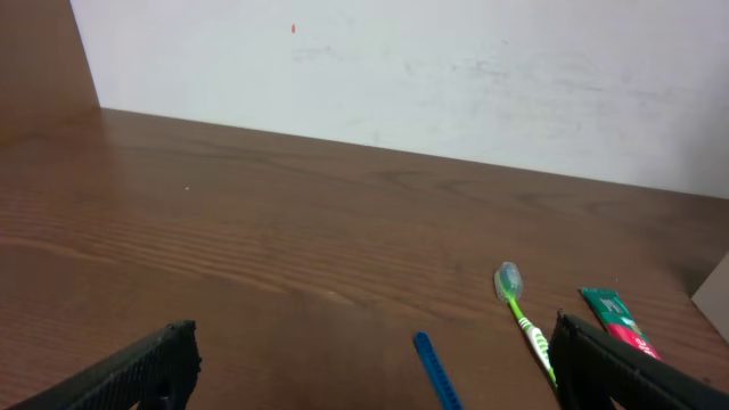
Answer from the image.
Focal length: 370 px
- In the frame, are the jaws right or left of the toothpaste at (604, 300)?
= left
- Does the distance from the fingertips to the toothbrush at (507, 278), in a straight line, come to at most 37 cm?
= yep
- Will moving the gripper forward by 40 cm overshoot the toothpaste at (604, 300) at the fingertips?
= yep
